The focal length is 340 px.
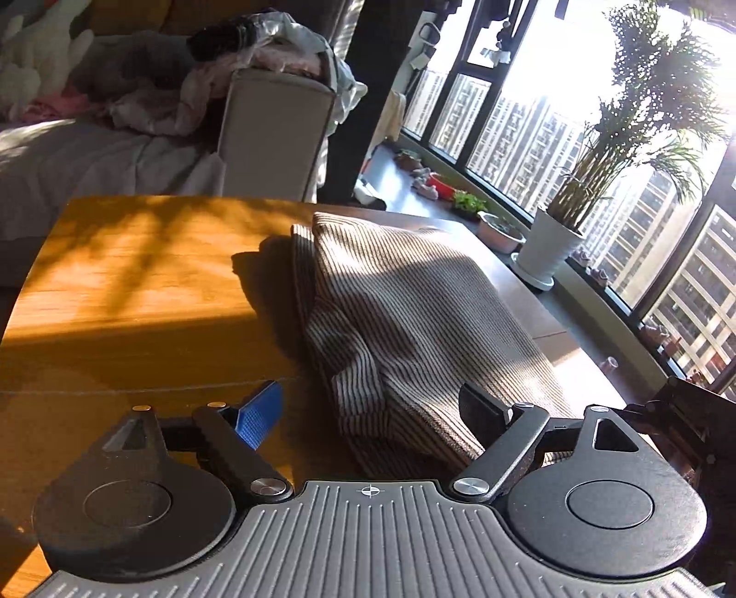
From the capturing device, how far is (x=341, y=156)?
1.306 metres

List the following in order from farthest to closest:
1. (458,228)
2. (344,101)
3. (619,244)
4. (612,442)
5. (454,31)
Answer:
(454,31) → (619,244) → (344,101) → (458,228) → (612,442)

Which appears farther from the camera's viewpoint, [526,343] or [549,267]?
[549,267]

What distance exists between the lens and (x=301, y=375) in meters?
0.223

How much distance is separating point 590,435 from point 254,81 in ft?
2.571

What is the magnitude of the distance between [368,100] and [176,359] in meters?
1.293

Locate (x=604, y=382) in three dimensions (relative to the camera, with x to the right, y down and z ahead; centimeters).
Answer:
(29.8, 9.9, 35.1)

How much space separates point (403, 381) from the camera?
20.7 centimetres

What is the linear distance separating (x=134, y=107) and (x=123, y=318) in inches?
30.86

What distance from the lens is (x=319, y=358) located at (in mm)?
230

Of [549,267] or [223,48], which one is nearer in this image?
[223,48]

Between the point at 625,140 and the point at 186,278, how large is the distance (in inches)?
79.45

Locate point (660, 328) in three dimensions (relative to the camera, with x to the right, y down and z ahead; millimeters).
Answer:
(1634, 137, 1400)

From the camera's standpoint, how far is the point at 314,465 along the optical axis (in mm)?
176

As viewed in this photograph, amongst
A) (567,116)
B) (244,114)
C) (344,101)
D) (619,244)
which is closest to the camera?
(244,114)

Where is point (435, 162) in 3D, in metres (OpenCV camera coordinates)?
(0.634, -1.336, 3.032)

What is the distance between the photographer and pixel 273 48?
1.953ft

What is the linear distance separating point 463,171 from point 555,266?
1.421 metres

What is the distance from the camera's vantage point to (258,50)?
0.577 meters

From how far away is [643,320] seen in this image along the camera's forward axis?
60.13 inches

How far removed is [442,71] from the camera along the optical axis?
2.981 metres

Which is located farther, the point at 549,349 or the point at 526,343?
the point at 549,349

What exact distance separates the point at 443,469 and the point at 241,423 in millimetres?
119
